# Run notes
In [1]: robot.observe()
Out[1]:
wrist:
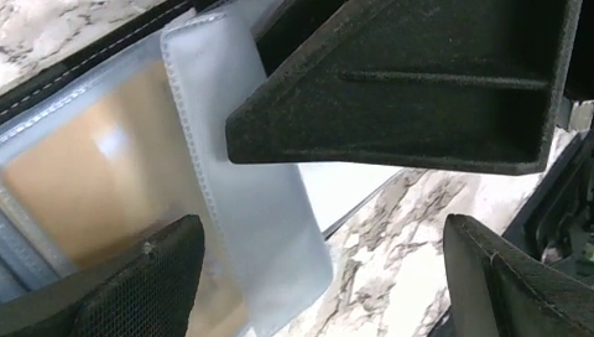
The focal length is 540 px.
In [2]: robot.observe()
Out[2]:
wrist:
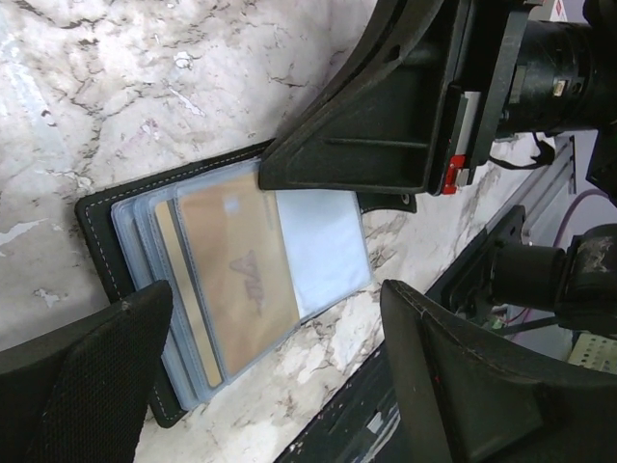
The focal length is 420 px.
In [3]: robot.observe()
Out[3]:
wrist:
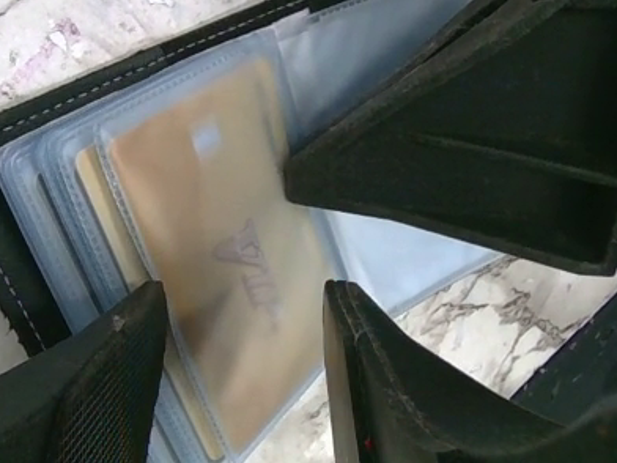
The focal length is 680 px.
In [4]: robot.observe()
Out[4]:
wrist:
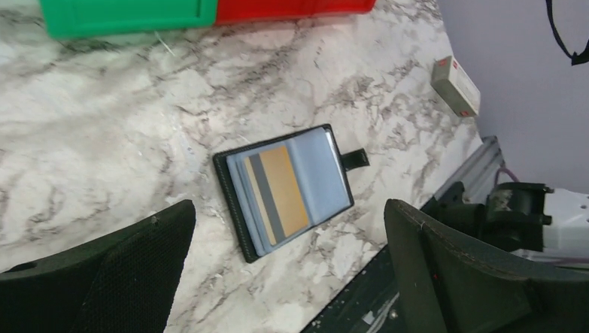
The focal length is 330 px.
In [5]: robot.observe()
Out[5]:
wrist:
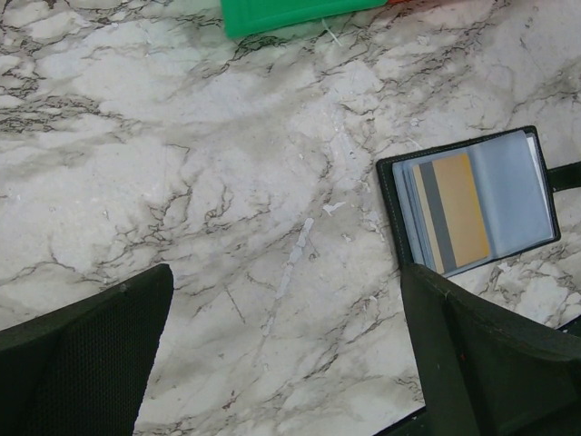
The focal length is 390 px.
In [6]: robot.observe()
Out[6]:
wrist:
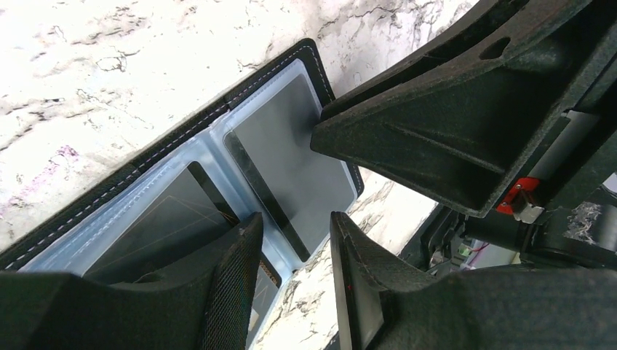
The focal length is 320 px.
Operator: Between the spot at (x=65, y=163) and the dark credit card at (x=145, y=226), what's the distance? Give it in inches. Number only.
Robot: 1.2
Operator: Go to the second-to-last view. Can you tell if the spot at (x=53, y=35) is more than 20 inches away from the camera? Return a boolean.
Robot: false
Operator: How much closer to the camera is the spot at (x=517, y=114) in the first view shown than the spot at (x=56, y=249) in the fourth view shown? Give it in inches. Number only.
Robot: 3.5
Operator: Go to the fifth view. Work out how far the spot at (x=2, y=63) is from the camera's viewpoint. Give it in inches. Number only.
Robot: 9.9
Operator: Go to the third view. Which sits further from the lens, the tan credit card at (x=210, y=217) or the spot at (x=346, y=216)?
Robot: spot at (x=346, y=216)
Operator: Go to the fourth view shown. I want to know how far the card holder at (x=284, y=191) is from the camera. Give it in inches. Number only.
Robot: 12.8
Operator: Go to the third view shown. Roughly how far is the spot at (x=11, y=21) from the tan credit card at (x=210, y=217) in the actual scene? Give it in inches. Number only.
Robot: 2.4
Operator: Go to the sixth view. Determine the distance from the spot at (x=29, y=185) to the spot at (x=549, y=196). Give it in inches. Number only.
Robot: 6.8
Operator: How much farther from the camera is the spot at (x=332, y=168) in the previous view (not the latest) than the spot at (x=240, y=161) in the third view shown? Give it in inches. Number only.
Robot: 5.1
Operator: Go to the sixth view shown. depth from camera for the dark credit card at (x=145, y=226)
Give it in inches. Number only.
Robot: 4.3
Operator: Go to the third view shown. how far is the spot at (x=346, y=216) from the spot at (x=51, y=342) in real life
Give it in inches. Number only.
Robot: 3.4
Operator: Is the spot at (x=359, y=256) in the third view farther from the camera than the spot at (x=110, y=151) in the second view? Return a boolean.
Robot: true
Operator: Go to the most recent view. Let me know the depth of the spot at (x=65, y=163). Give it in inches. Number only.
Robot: 3.8
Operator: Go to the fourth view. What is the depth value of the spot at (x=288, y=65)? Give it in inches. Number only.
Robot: 14.4
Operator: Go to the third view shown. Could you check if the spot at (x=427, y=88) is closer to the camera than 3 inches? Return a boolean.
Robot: false
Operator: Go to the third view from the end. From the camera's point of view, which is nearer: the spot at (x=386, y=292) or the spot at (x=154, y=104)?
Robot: spot at (x=154, y=104)
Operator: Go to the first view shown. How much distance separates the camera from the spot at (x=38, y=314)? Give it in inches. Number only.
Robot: 3.3
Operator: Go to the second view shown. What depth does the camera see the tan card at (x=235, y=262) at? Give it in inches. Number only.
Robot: 7.5
